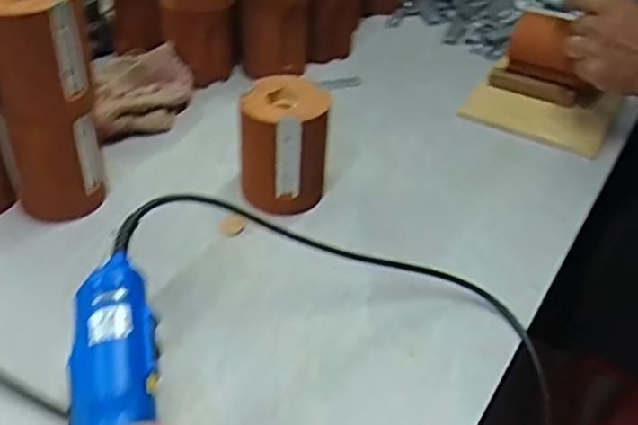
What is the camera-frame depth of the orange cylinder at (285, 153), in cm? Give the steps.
Edge pixels: (285, 74), (285, 215)
True span across the line of sight ~ 12.5 cm
Apparent span = 215 - 74 = 141 px
Focal length ~ 670 px
Distance = focal length * true span / apparent span = 670 * 12.5 / 141 = 59.4 cm
